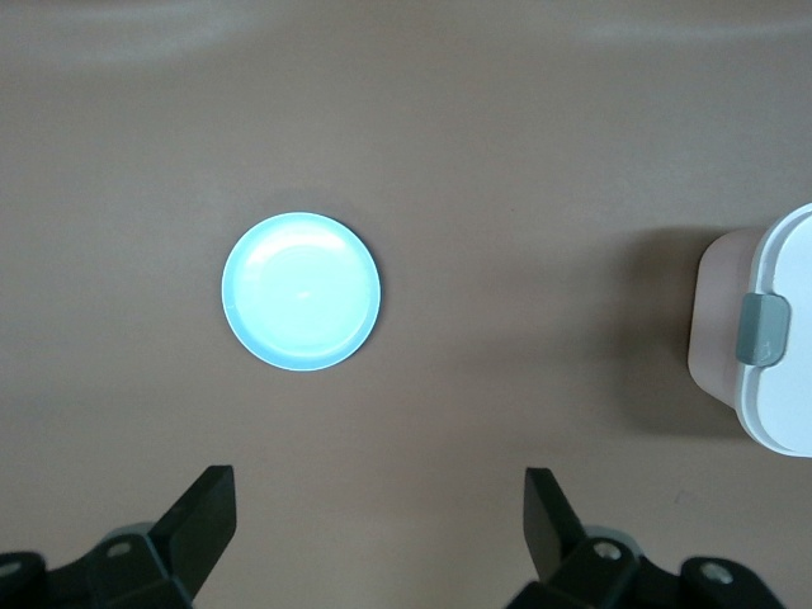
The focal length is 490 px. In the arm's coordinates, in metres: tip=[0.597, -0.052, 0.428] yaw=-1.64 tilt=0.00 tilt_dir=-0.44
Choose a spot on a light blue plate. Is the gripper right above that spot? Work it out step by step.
Light blue plate: pixel (301, 289)
Where the gripper would land: (401, 330)
Offset right in the picture ≈ -0.119 m
Offset up in the picture ≈ 0.053 m
Picture right, in the arm's axes = (cos(yaw), sin(yaw)) = (cos(-1.64), sin(-1.64)) = (-0.069, -0.998)
Picture up, in the arm's axes = (-sin(yaw), cos(yaw)) = (0.998, -0.069)
Move = offset right · picture right + offset up · picture up = -0.119 · (-0.069, -0.998) + 0.053 · (0.998, -0.069) = (0.061, 0.115) m
Target = tip + move = (0.597, -0.052) + (0.061, 0.115) = (0.658, 0.063) m
Distance to move = √(0.061² + 0.115²) = 0.130 m
Lined up (within 0.02 m)? 0.130 ≥ 0.02, so no
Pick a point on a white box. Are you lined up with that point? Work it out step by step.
White box: pixel (777, 335)
Where the gripper would land: (401, 330)
Offset right in the picture ≈ 0.339 m
Offset up in the picture ≈ 0.008 m
Picture right, in the arm's axes = (cos(yaw), sin(yaw)) = (cos(-1.64), sin(-1.64)) = (-0.069, -0.998)
Picture up, in the arm's axes = (-sin(yaw), cos(yaw)) = (0.998, -0.069)
Move = offset right · picture right + offset up · picture up = 0.339 · (-0.069, -0.998) + 0.008 · (0.998, -0.069) = (-0.015, -0.339) m
Target = tip + move = (0.597, -0.052) + (-0.015, -0.339) = (0.582, -0.391) m
Distance to move = √((-0.015)² + (-0.339)²) = 0.339 m
Lined up (within 0.02 m)? 0.339 ≥ 0.02, so no
